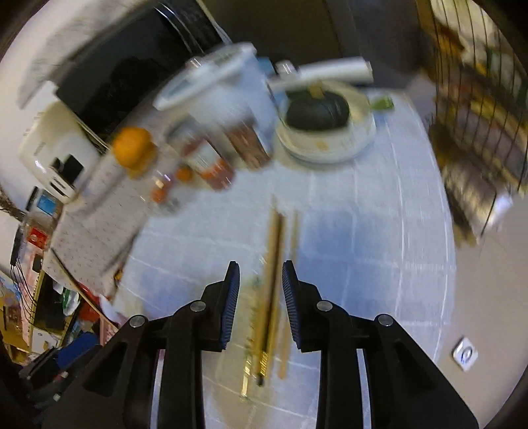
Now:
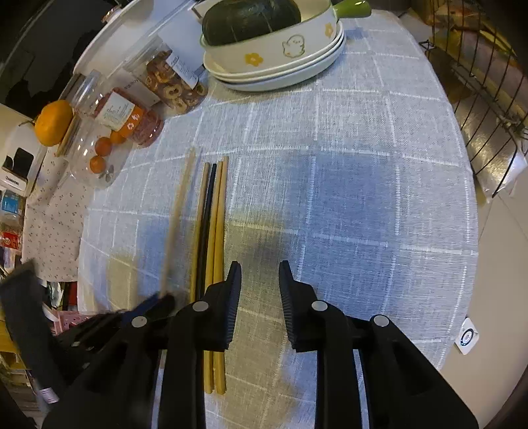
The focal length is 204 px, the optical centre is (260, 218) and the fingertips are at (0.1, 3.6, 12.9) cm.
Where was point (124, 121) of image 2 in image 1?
[209, 166]
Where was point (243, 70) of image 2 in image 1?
[312, 150]
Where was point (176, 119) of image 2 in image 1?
[249, 173]
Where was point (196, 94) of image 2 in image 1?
[267, 156]
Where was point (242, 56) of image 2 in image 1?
[314, 142]
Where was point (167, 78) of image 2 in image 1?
[251, 141]
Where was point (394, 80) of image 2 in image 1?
[404, 161]
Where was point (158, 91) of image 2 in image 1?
[239, 149]
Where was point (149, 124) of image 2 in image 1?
[225, 172]
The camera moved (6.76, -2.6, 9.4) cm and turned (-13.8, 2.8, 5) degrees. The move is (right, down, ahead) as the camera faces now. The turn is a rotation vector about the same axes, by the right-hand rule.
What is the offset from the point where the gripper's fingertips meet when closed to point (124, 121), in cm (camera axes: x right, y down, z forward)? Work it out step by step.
Same point in image 1: (209, 166)
Lens distortion: too large to triangulate
Depth by eye ≈ 20.3 cm
Right of the camera ≈ -18.1 cm
Down from the camera ≈ -12.9 cm
Offset = (right, down, depth) - fingertips = (-18.1, -12.9, 20.3) - (0.1, 3.6, 12.9) = (-18.2, -16.5, 7.4) cm
Would the fingertips close on that exact spot? no
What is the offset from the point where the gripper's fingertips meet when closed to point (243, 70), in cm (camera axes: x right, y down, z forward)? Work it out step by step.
Same point in image 1: (312, 150)
Lens distortion: too large to triangulate
Depth by eye ≈ 15.7 cm
Right of the camera ≈ -1.6 cm
Down from the camera ≈ -14.1 cm
Offset = (right, down, depth) - fingertips = (-1.6, -14.1, 15.7) - (0.1, 3.6, 12.9) = (-1.7, -17.7, 2.8) cm
Would the fingertips close on that exact spot? no
